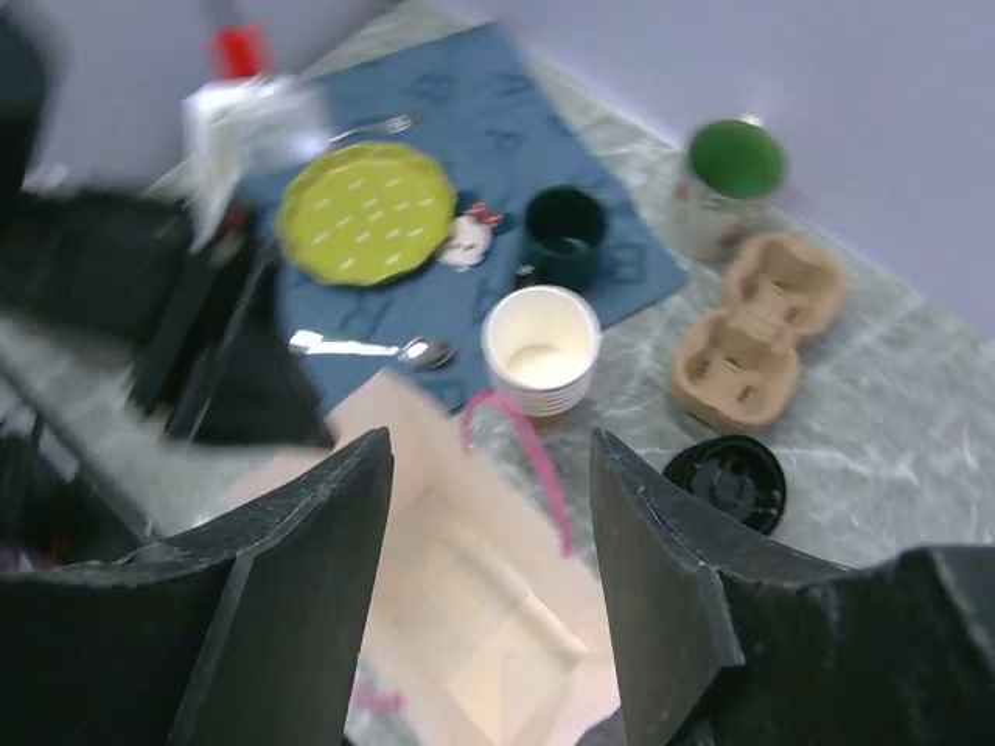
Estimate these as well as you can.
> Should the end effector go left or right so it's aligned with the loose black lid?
right
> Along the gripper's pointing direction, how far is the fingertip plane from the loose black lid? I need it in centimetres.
17.5
